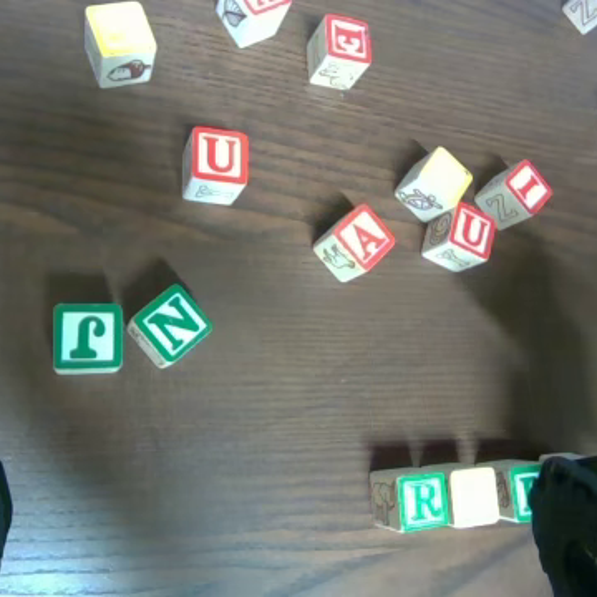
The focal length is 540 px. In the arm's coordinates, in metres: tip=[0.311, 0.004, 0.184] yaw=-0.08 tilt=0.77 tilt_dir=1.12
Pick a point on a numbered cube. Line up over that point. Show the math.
Numbered cube: pixel (87, 324)
Spot straight below the gripper: (138, 453)
Offset right in the picture ≈ -0.030 m
Offset up in the picture ≈ 0.058 m
Picture right, in the arm's axes = (cos(yaw), sin(yaw)) = (cos(-0.08), sin(-0.08)) = (0.997, -0.080)
Picture up, in the arm's axes = (-sin(yaw), cos(yaw)) = (0.080, 0.997)
Move = offset right · picture right + offset up · picture up = -0.030 · (0.997, -0.080) + 0.058 · (0.080, 0.997) = (-0.025, 0.060) m
Target = tip + move = (0.311, 0.004) + (-0.025, 0.060) = (0.286, 0.064) m
Length of the move = √((-0.025)² + 0.060²) = 0.065 m
Lined up before the move (within 0.02 m)? 0.065 ≥ 0.02, so no
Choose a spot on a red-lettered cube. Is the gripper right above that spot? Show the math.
Red-lettered cube: pixel (216, 168)
Spot straight below the gripper: (138, 453)
Offset right in the picture ≈ 0.027 m
Offset up in the picture ≈ 0.146 m
Picture right, in the arm's axes = (cos(yaw), sin(yaw)) = (cos(-0.08), sin(-0.08)) = (0.997, -0.080)
Picture up, in the arm's axes = (-sin(yaw), cos(yaw)) = (0.080, 0.997)
Move = offset right · picture right + offset up · picture up = 0.027 · (0.997, -0.080) + 0.146 · (0.080, 0.997) = (0.039, 0.143) m
Target = tip + move = (0.311, 0.004) + (0.039, 0.143) = (0.350, 0.147) m
Length of the move = √(0.039² + 0.143²) = 0.148 m
Lined up (within 0.02 m)? 0.148 ≥ 0.02, so no
